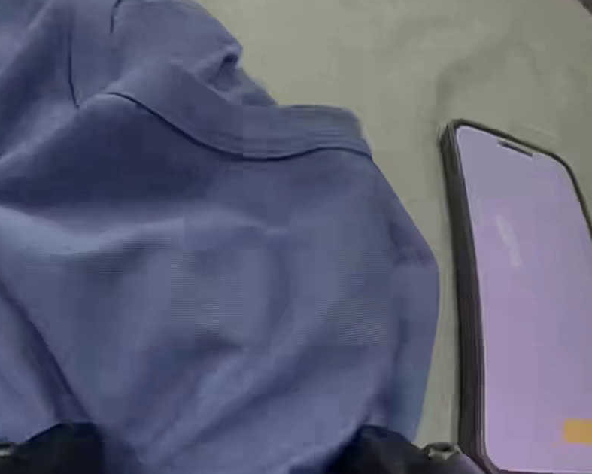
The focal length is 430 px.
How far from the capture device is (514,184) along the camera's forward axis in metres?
0.181

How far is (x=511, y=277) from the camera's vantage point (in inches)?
5.84

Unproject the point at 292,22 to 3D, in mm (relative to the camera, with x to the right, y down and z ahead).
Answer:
(2, -129, 238)

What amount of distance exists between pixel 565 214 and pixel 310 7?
0.645 feet

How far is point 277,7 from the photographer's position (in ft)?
0.811

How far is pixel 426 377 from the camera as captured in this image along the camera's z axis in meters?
0.121

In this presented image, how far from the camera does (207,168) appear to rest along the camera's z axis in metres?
0.126

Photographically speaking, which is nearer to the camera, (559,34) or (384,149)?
(384,149)

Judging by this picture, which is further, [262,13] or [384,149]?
[262,13]

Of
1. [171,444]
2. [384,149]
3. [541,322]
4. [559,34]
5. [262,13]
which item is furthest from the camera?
[559,34]

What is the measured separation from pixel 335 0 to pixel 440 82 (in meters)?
0.104

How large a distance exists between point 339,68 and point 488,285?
0.134 m

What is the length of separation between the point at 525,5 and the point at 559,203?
1.177 ft

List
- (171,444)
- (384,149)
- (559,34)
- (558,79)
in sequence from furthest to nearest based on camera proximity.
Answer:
1. (559,34)
2. (558,79)
3. (384,149)
4. (171,444)

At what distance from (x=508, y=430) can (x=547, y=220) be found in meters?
0.100

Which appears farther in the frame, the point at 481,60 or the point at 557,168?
the point at 481,60

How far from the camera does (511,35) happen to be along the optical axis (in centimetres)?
31.8

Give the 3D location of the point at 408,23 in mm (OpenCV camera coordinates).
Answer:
(84, -149, 275)

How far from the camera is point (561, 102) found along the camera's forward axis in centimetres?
26.2

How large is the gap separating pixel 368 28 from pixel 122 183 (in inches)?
8.12

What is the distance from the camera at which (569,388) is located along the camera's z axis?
0.415 feet

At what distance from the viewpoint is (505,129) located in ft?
0.711

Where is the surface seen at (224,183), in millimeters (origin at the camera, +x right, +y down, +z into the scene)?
(-21, -16, 127)
